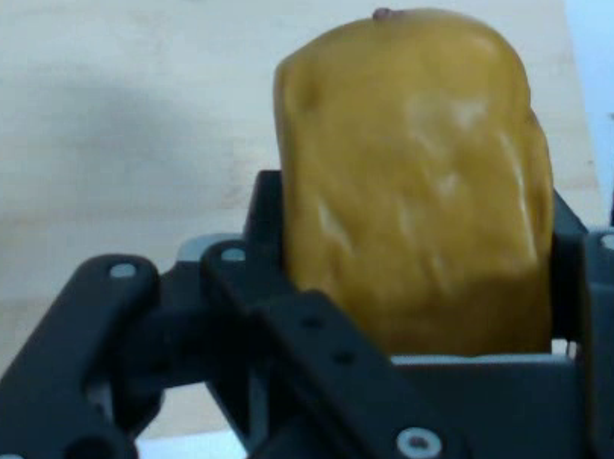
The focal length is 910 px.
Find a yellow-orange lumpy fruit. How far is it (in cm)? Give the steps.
Location: (416, 179)
Endpoints: (282, 189), (553, 176)
Span in pixels = √((553 - 282)² + (189 - 176)²) = 271 px
Actual span ≈ 4.7 cm
Distance from the camera = focal length · actual span / span in pixels = 910 · 4.7 / 271 = 15.8 cm
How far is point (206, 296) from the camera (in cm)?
14.6
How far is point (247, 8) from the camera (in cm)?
33.5
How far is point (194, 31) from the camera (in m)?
0.327
